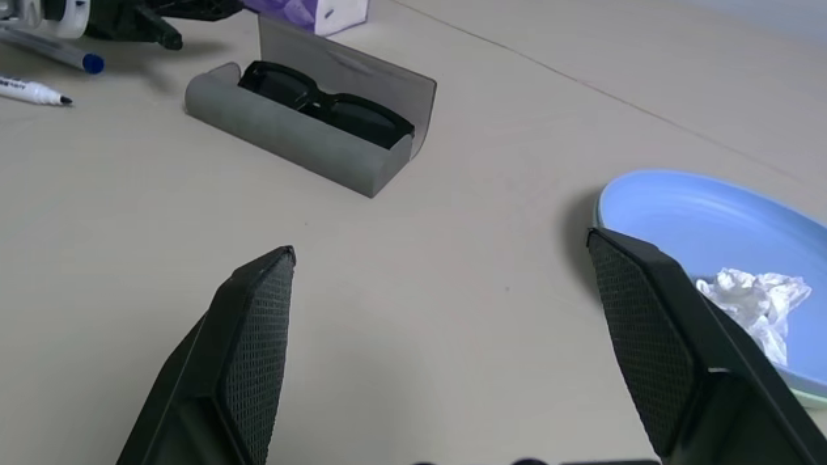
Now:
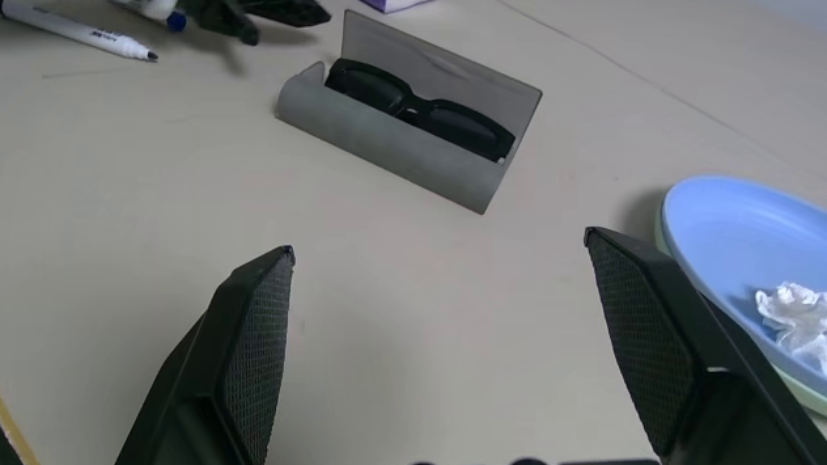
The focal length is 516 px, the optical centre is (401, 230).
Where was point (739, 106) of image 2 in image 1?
[675, 100]
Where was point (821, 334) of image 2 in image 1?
[761, 316]
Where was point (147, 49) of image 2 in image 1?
[59, 93]
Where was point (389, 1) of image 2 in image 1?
[318, 27]
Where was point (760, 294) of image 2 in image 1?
[701, 282]
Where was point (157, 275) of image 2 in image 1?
[64, 328]
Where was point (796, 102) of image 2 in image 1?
[729, 92]
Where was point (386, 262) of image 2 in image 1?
[316, 289]
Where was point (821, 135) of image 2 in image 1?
[754, 121]
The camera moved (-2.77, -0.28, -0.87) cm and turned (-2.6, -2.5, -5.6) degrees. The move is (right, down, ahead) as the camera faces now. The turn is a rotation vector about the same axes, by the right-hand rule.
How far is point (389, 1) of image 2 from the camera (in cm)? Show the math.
Match in image 1: (318, 27)
Lens distortion: small
With the camera's turn undone = (318, 27) rotated by (2.6, 2.5, 5.6) degrees = (361, -6)
Disparity in x = 361 − 389 = -28 px
Pixels from centre = 361 − 401 = -40 px
Depth = (focal length × move right − pixels from centre × move ahead) / disparity = (516 × (-2.77) − (-40) × (-0.87)) / (-28) = (-1429.32 − 34.8) / (-28) = -1464.12 / (-28) = 52.3 cm
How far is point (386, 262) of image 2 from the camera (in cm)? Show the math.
Match in image 1: (316, 289)
Lens distortion: small
With the camera's turn undone = (316, 289) rotated by (2.6, 2.5, 5.6) degrees = (335, 258)
Disparity in x = 335 − 386 = -51 px
Pixels from centre = 335 − 401 = -66 px
Depth = (focal length × move right − pixels from centre × move ahead) / disparity = (516 × (-2.77) − (-66) × (-0.87)) / (-51) = (-1429.32 − 57.42) / (-51) = -1486.74 / (-51) = 29.2 cm
